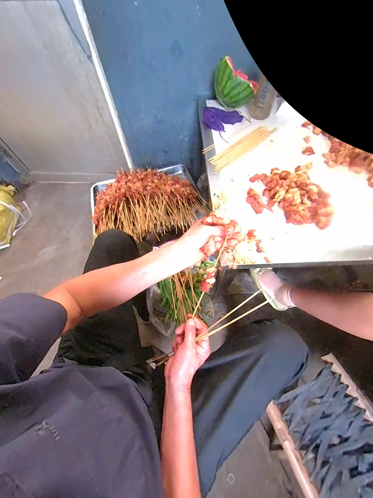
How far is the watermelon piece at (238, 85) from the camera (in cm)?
66.7
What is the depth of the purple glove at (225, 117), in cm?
67.5
